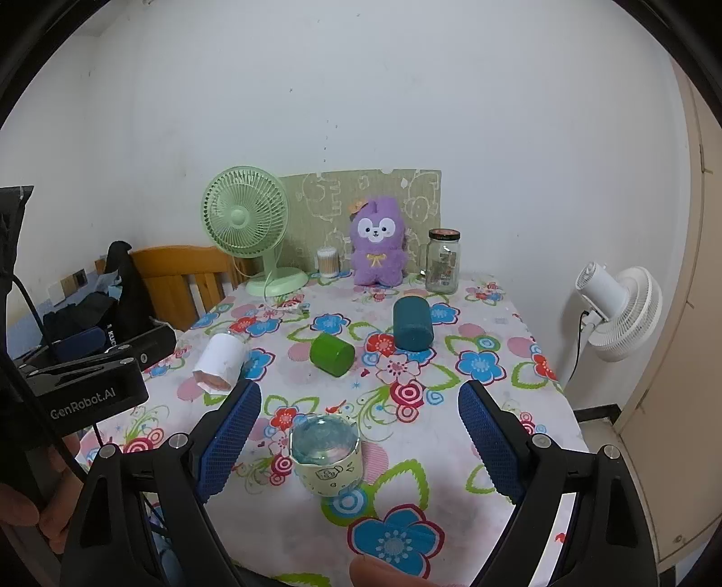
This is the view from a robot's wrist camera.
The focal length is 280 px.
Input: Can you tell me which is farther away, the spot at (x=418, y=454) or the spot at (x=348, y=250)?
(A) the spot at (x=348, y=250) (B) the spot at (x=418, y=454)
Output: A
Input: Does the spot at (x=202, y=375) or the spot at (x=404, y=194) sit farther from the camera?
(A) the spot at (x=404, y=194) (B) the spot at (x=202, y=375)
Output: A
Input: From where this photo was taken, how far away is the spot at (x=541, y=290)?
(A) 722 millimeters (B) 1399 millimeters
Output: A
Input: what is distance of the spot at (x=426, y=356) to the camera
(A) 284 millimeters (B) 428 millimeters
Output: B
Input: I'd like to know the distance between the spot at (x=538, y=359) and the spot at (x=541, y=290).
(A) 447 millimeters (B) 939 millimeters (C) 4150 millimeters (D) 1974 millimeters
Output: A
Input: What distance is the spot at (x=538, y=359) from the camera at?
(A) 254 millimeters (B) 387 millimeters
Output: B
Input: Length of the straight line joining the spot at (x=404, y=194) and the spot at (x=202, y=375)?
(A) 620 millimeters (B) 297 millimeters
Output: A
